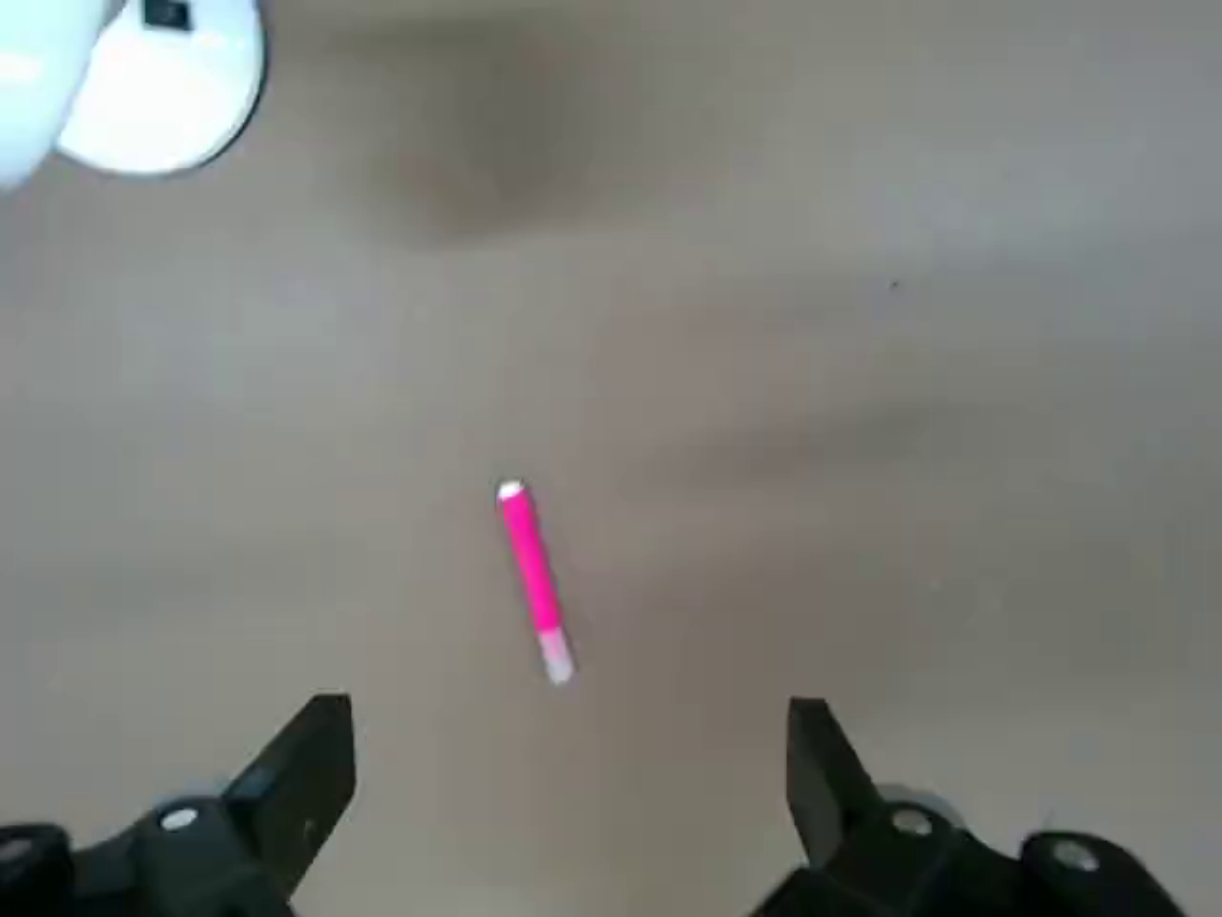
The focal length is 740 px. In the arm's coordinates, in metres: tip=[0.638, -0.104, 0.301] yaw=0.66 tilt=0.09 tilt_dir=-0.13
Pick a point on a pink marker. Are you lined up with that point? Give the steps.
Pink marker: at (516, 501)
Going straight down, the gripper lands at: (578, 459)
Gap right in the picture ≈ -0.038 m
Gap up in the picture ≈ -0.023 m
Picture right, in the arm's axes = (cos(yaw), sin(yaw)) = (cos(0.66), sin(0.66)) = (0.790, 0.613)
Picture up, in the arm's axes = (-sin(yaw), cos(yaw)) = (-0.613, 0.790)
Move = gap right × picture right + gap up × picture up = -0.038 × (0.790, 0.613) + (-0.023) × (-0.613, 0.790) = (-0.016, -0.041) m
Target = tip + move = (0.638, -0.104) + (-0.016, -0.041) = (0.622, -0.145) m
Length of the move = √((-0.016)² + (-0.041)²) = 0.044 m
Lined up (within 0.02 m)? 0.044 ≥ 0.02, so no
